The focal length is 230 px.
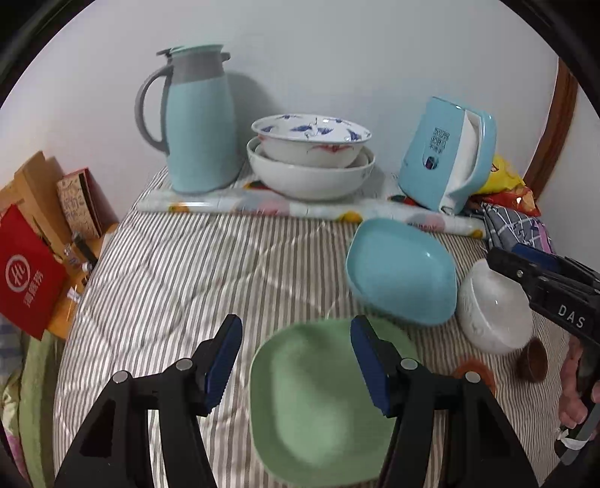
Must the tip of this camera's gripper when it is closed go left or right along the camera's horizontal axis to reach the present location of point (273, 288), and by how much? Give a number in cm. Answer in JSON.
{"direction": "left", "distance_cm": 2.4}

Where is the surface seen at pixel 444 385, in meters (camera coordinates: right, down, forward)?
(0.055, 0.046, 0.063)

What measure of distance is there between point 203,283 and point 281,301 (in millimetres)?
92

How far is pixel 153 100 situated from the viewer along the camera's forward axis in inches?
12.47

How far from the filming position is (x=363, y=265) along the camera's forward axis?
0.880 feet

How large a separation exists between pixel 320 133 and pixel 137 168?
43.7 cm

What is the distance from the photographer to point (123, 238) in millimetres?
278

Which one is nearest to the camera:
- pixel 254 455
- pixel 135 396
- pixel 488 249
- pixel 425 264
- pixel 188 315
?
pixel 135 396

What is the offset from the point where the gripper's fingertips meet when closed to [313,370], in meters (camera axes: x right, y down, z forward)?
(0.015, 0.061, 0.056)

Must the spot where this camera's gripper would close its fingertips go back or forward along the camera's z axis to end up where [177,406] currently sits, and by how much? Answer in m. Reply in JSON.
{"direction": "back", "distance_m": 0.077}

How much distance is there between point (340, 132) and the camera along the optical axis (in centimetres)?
35.6

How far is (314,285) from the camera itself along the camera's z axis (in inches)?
10.04

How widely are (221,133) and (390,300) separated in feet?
1.06

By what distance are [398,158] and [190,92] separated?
41.8 centimetres

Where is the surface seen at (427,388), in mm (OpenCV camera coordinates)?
(44, 43, 60)

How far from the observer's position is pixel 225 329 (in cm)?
9.9

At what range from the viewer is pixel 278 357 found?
0.18 metres

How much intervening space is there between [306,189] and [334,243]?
0.259 feet

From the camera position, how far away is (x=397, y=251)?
0.29m

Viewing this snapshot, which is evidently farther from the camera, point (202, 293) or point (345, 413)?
point (202, 293)

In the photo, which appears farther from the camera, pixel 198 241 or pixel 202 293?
pixel 198 241

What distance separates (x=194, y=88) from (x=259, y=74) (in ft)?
0.50

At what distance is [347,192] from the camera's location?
309 millimetres

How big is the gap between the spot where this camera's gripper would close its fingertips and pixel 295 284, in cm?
12.5

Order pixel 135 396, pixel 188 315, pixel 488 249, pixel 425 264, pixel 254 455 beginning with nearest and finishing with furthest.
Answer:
pixel 135 396 < pixel 254 455 < pixel 188 315 < pixel 425 264 < pixel 488 249

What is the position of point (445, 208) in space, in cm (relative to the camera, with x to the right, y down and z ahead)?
(25.3, -8.9, 32.6)

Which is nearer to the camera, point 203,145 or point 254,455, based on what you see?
point 254,455
